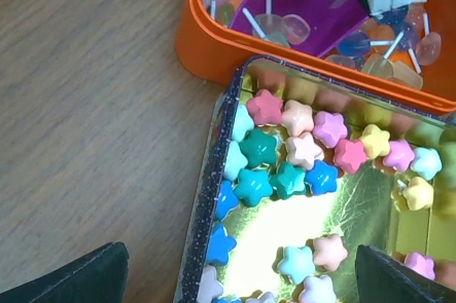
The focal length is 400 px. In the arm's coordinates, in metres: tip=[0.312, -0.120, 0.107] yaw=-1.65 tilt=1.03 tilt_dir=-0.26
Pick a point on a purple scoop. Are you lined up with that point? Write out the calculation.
Purple scoop: pixel (332, 19)
Going straight down, the gripper lands at: (205, 252)
Gap right in the picture ≈ 0.076 m
Gap up in the picture ≈ 0.146 m
Picture right, in the arm's axes = (cos(yaw), sin(yaw)) = (cos(-1.65), sin(-1.65)) = (-0.079, -0.997)
Picture up, in the arm's axes = (-sin(yaw), cos(yaw)) = (0.997, -0.079)
Move = gap right * picture right + gap up * picture up = 0.076 * (-0.079, -0.997) + 0.146 * (0.997, -0.079) = (0.140, -0.087) m
Goal = tip + move = (0.312, -0.120) + (0.140, -0.087) = (0.452, -0.207) m
Length of the move = sqrt(0.140^2 + (-0.087)^2) = 0.165 m
Lined up (within 0.02 m)? 0.165 >= 0.02, so no
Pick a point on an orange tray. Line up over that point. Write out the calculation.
Orange tray: pixel (211, 50)
Going straight down, the gripper lands at: (205, 252)
Gap right in the picture ≈ -0.003 m
Gap up in the picture ≈ 0.109 m
Picture right, in the arm's axes = (cos(yaw), sin(yaw)) = (cos(-1.65), sin(-1.65)) = (-0.079, -0.997)
Picture up, in the arm's axes = (-sin(yaw), cos(yaw)) = (0.997, -0.079)
Move = gap right * picture right + gap up * picture up = -0.003 * (-0.079, -0.997) + 0.109 * (0.997, -0.079) = (0.109, -0.006) m
Goal = tip + move = (0.312, -0.120) + (0.109, -0.006) = (0.421, -0.126) m
Length of the move = sqrt(0.109^2 + (-0.006)^2) = 0.109 m
Lined up before moving (within 0.02 m)? 0.109 >= 0.02, so no
